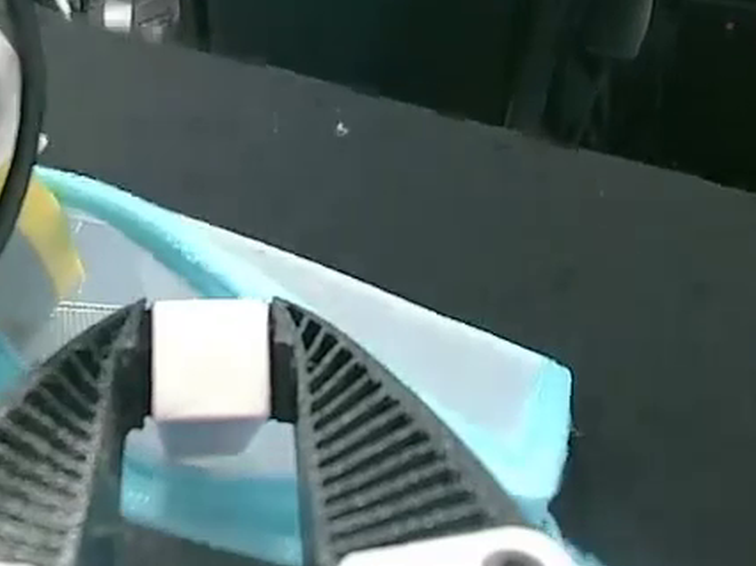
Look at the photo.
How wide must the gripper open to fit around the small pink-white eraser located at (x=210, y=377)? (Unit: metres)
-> 0.017 m
